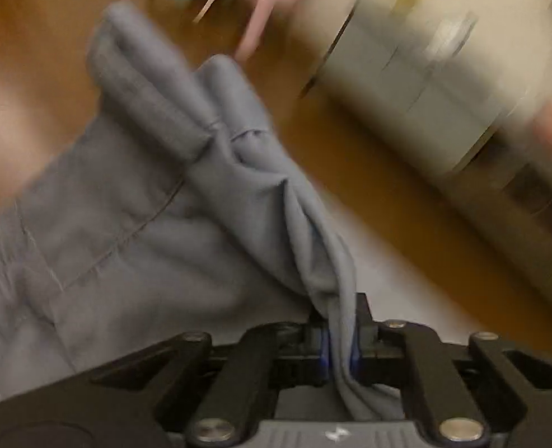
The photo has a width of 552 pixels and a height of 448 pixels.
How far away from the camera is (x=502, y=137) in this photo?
52.36 inches

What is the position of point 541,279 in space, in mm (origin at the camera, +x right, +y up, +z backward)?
(962, -216, -1298)

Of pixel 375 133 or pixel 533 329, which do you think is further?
pixel 375 133

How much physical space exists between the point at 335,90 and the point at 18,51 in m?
1.200

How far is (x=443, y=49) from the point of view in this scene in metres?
1.219

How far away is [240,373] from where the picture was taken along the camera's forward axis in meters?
0.079

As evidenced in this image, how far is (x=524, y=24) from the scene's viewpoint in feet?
4.038

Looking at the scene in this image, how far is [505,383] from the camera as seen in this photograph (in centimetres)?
6.6

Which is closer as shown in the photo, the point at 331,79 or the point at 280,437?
the point at 280,437

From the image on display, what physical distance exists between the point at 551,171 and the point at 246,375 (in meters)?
1.568

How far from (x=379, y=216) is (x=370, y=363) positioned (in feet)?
4.027

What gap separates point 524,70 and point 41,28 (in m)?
1.868

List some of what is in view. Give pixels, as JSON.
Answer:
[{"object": "grey-blue garment", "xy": [123, 216]}]

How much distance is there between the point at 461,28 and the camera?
1286mm

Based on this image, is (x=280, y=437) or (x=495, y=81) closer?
(x=280, y=437)

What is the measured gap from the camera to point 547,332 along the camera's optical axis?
1.207 m

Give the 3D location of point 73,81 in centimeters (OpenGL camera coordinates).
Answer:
(-67.0, 44.5, -118.3)

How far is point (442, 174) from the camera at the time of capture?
4.777 feet
